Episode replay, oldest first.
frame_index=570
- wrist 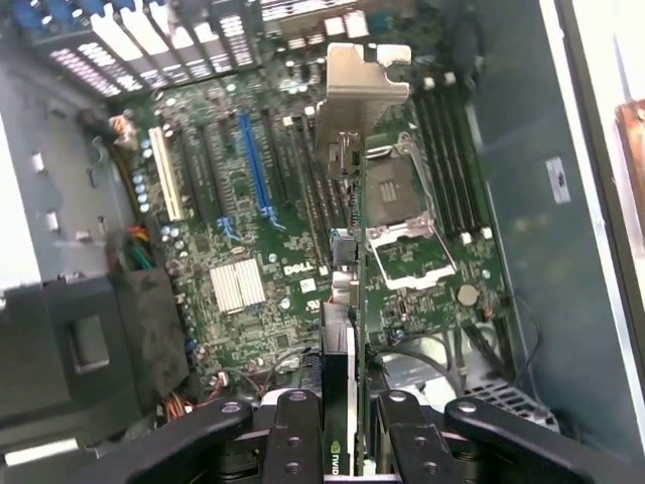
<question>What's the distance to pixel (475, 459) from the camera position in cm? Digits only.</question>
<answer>9.4</answer>
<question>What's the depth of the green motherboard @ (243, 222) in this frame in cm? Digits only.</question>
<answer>37.4</answer>
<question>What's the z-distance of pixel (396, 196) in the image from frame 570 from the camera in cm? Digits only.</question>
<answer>37.6</answer>
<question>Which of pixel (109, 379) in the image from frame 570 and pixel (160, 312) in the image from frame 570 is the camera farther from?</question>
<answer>pixel (160, 312) in the image from frame 570</answer>
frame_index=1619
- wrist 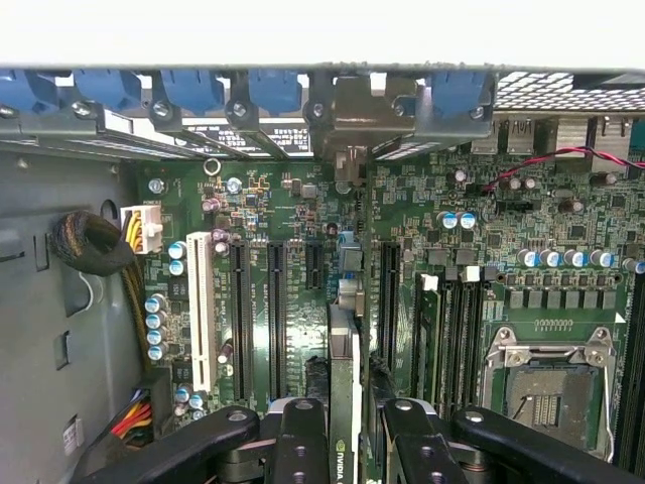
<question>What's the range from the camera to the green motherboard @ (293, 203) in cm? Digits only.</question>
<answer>21.4</answer>
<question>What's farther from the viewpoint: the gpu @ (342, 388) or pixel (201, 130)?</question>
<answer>gpu @ (342, 388)</answer>
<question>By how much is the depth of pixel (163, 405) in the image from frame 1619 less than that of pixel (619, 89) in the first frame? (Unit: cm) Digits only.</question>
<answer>18.8</answer>
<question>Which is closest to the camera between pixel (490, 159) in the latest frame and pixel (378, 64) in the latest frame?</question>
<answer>pixel (378, 64) in the latest frame</answer>
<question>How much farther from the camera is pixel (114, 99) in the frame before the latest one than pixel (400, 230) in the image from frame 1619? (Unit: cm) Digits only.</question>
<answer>14.7</answer>
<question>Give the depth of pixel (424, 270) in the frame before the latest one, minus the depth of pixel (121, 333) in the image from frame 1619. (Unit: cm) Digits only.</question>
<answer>16.9</answer>
